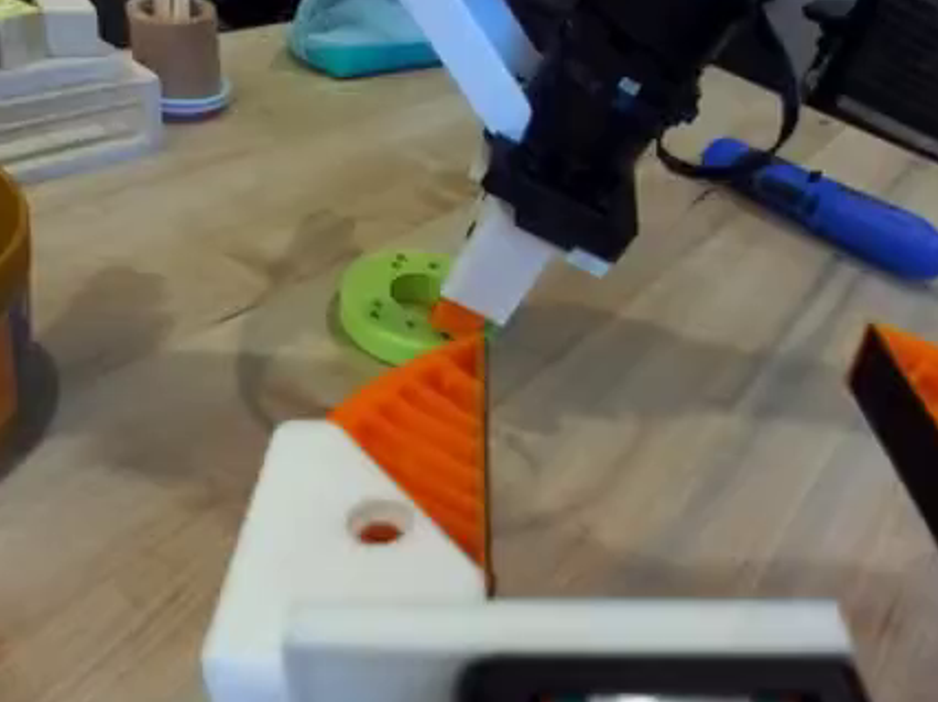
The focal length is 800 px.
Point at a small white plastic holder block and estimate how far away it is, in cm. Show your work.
Location: (71, 14)
Endpoints: (45, 31), (97, 16)
Span in pixels = √((97 - 45)² + (31 - 16)²) = 54 px
Physical span ≈ 3.2 cm
Depth = focal length × physical span / span in pixels = 800 × 3.2 / 54 = 47.4 cm
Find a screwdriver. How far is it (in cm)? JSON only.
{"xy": [859, 223], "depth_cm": 60.7}
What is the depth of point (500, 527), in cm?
35.0
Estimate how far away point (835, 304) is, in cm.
56.8
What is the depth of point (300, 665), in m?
0.092
